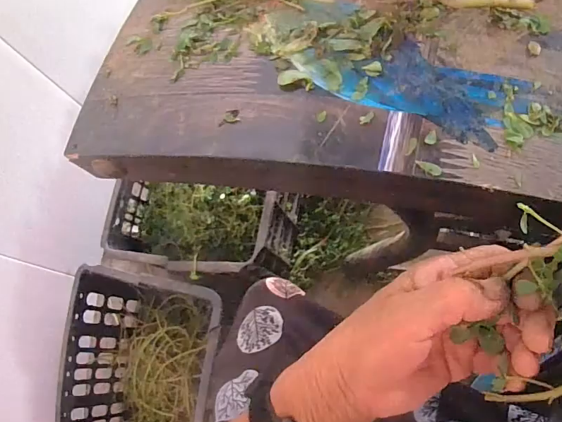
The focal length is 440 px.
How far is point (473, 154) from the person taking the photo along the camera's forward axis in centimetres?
20.7

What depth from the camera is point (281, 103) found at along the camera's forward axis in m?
0.25

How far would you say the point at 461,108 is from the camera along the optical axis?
0.22 metres

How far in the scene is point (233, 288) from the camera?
0.83m

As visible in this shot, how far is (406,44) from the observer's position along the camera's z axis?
240 mm

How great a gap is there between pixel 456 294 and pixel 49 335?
90.5 cm

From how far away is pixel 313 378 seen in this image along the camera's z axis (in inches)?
8.32

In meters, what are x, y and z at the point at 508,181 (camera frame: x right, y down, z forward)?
(0.112, -0.019, 0.198)

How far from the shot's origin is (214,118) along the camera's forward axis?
25.8 cm

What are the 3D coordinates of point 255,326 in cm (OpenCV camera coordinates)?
(-3.2, 13.4, 50.5)

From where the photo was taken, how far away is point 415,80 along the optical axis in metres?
0.23

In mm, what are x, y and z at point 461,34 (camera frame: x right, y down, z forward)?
(101, -113, 235)

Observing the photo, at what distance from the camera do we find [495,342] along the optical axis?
0.20m
